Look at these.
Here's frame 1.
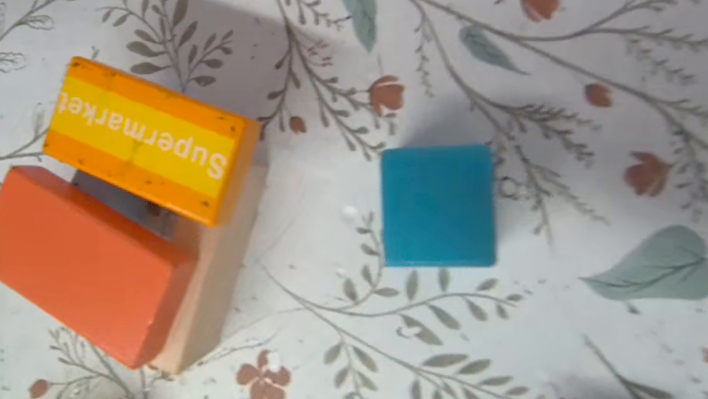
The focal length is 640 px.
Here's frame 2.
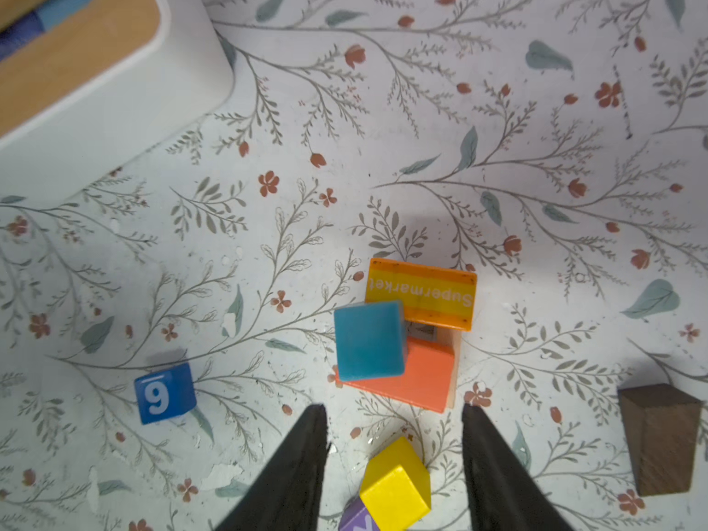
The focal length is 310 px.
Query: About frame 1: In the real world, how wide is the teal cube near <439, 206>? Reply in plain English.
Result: The breadth of the teal cube near <439, 206> is about 2.9 cm.
